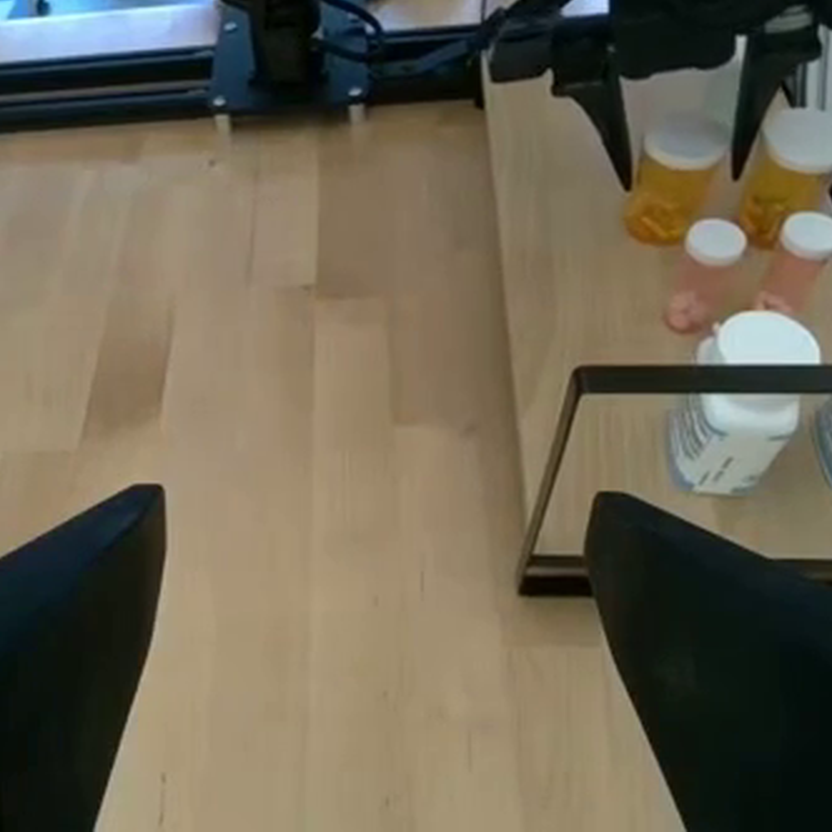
Q1. Against the white bottle at <730, 429>, is the pink bottle at <712, 244> down or up in the picture? Format: JSON
A1. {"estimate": "up"}

Q2. is the gripper left of the pink bottle at <712, 244>? Format: JSON
A2. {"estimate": true}

Q3. Which lateral direction decreases the gripper's distance from the white bottle at <730, 429>? Format: JSON
A3. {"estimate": "right"}

